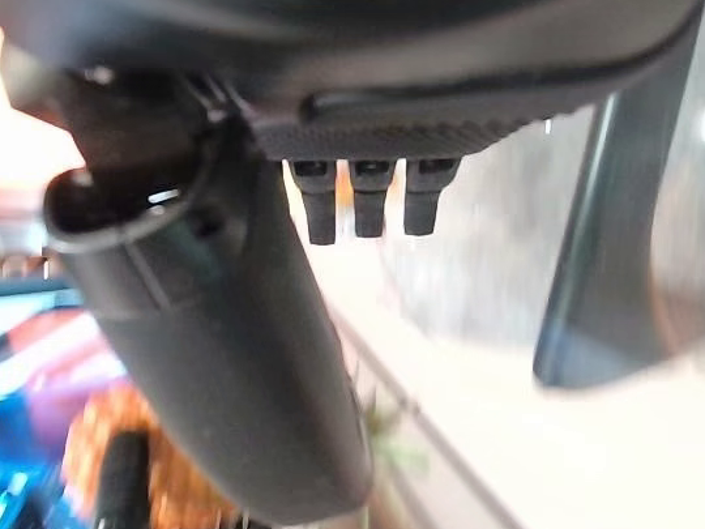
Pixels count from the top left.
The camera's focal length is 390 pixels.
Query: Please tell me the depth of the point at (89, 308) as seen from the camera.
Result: That's 2.9 in.
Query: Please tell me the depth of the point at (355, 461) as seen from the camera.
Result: That's 4.9 in.
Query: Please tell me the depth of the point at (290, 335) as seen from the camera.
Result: That's 3.7 in.
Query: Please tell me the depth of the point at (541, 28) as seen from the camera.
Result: That's 2.0 in.
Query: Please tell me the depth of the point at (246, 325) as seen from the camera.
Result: That's 3.3 in.
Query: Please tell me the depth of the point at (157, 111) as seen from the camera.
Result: That's 2.3 in.
